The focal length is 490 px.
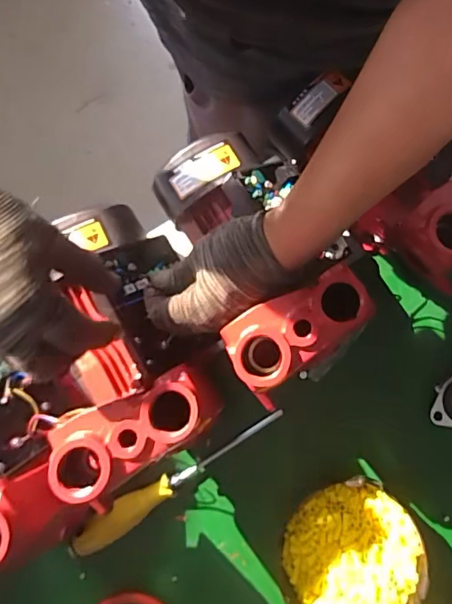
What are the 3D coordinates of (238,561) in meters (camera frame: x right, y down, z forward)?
(0.022, 0.263, 0.567)

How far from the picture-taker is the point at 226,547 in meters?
0.570

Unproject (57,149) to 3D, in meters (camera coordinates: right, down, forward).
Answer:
(-0.458, -0.443, 1.412)

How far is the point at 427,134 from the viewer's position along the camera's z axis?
0.922 feet

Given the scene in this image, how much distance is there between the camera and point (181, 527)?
58.5 centimetres

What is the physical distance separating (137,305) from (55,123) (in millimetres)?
1155

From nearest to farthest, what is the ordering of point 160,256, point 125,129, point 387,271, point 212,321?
point 212,321
point 160,256
point 387,271
point 125,129

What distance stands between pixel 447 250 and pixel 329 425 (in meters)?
0.288

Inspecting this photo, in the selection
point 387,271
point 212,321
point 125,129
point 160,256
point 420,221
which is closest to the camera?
point 420,221

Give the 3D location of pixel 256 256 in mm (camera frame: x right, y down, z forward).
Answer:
(26, -38, 376)

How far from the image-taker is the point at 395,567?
50.7 cm

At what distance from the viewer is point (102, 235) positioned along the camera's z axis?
489 mm

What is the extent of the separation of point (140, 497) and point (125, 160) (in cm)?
104.8

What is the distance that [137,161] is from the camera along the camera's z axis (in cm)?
140.7

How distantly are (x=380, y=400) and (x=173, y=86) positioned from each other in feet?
3.805

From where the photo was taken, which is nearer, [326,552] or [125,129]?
[326,552]

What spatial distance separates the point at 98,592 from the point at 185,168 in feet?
1.464

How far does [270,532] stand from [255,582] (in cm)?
4.8

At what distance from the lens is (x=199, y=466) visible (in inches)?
22.93

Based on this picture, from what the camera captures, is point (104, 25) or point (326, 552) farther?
point (104, 25)

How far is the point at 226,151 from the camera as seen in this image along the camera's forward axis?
46.8cm

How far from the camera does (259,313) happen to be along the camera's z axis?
15.31 inches

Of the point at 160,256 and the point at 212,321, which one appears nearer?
the point at 212,321
